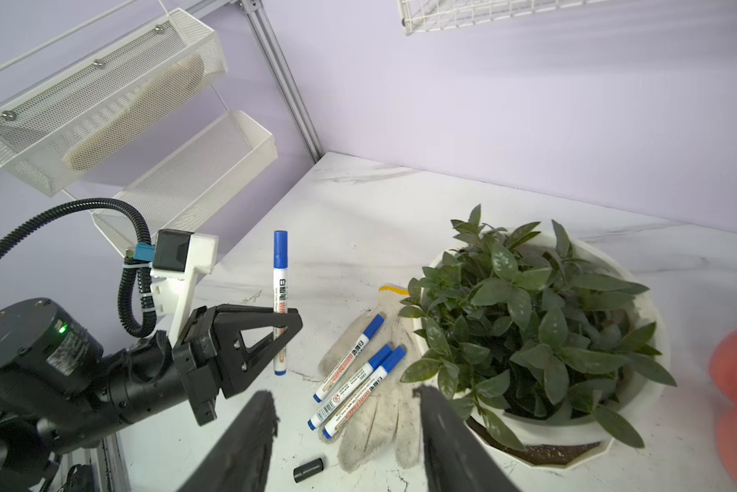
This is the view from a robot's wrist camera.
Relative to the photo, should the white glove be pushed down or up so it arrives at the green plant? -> Up.
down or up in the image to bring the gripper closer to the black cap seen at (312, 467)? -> Down.
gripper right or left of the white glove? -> Left.
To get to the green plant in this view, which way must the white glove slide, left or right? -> Right.
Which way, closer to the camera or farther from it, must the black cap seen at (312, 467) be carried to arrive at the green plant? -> Closer.
